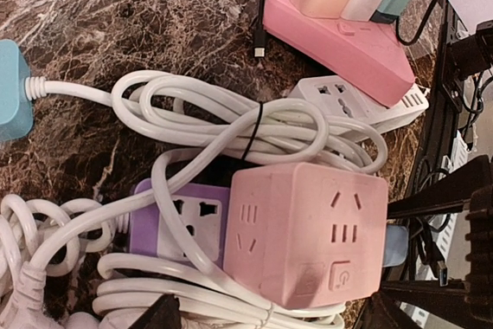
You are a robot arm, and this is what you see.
Which horizontal and vertical shift centers the end effector on the white strip located at column 363, row 104 in cm? Use signs: + is left and down.
[-7.0, -3.2]
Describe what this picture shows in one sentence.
Several power strips in pink, purple, white and blue lie with coiled white cables on a dark brown marbled surface.
Report the distance the white strip located at column 363, row 104 lies ahead of the fingertips along the gripper's heading. Measure in cm.
15.4
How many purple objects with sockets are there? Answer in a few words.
Just one
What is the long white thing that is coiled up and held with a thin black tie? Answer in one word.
Cable
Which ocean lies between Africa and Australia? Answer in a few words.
The Indian Ocean
lateral delta fingertips to the spot located at column 346, row 41
Measure in cm. Positive means left.
-5.3
